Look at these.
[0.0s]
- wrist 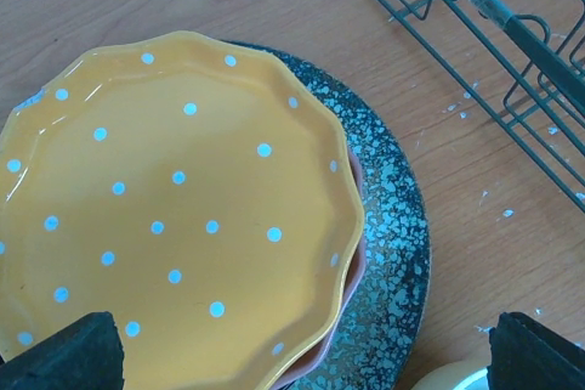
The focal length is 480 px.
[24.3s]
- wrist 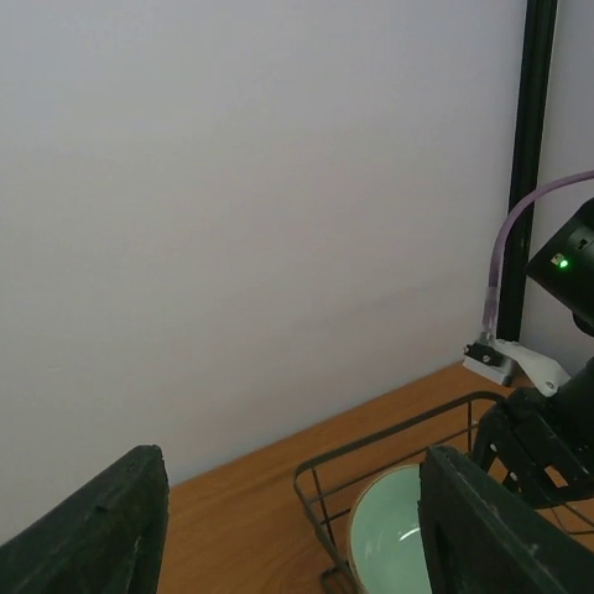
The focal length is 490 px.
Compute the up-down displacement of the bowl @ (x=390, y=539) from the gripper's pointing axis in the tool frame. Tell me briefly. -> You need 24.8 cm down.
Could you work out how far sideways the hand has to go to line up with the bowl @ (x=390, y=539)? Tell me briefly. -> Around 7.5 cm right.
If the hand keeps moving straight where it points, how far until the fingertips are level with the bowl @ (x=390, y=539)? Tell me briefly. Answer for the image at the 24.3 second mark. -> Looks like 18.6 cm.
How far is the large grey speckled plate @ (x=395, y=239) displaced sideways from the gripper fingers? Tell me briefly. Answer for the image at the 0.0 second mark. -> Estimate: 5.3 cm right.
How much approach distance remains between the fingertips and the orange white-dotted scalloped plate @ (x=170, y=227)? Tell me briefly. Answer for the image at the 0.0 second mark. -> About 13.6 cm.
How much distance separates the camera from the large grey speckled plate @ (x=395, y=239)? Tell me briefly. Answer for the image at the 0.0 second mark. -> Somewhere near 27.9 cm.
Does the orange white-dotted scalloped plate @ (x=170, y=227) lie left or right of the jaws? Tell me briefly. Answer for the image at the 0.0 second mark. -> The answer is left.
